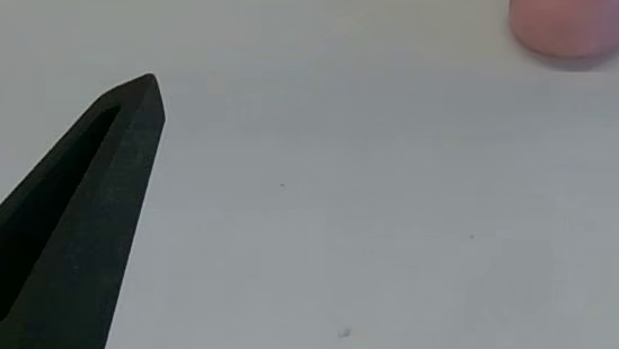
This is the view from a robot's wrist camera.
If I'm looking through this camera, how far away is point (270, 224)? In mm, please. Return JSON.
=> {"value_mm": 277}
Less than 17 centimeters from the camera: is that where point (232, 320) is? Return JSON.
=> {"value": false}
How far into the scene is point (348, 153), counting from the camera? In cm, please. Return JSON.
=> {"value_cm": 30.0}
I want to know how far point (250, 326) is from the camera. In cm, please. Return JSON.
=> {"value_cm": 24.9}
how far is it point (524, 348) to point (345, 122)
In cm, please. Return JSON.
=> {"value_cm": 11.7}
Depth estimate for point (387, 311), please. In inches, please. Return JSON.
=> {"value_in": 10.0}
